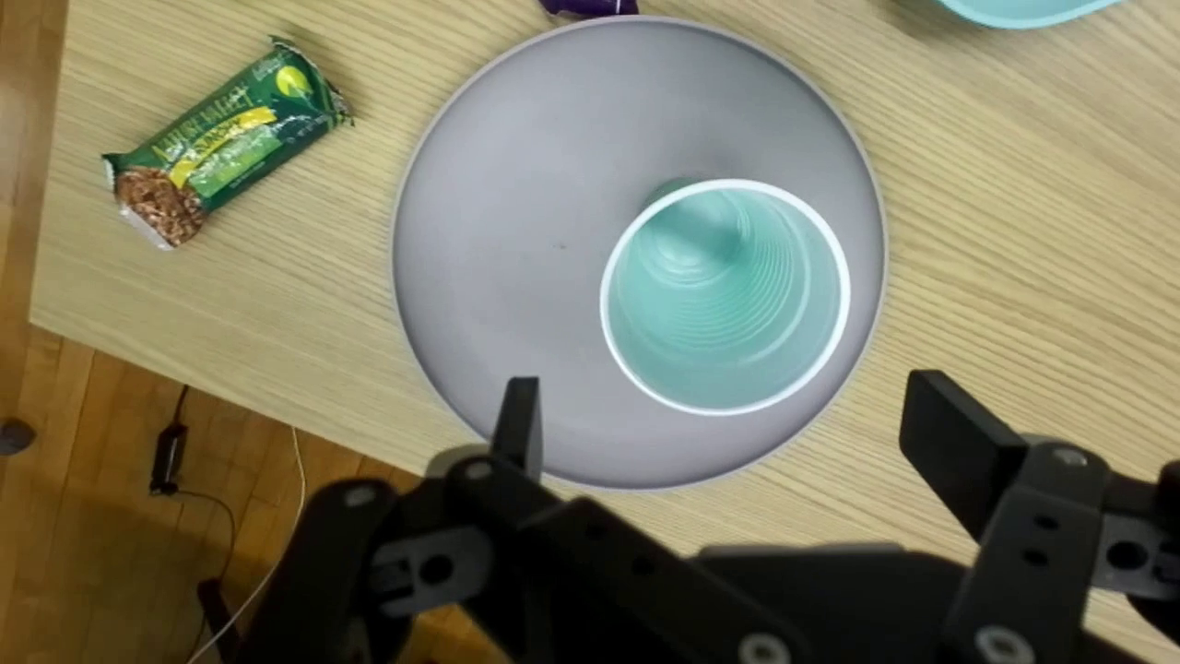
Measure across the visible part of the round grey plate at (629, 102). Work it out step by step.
True size: about 26.4 cm
Edge pixels: (426, 135), (853, 368)
Size in the image = sqrt((853 - 426)^2 + (368 - 135)^2) = 486 px
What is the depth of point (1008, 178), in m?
0.34
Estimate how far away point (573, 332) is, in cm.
38.8
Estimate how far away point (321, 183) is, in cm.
36.5
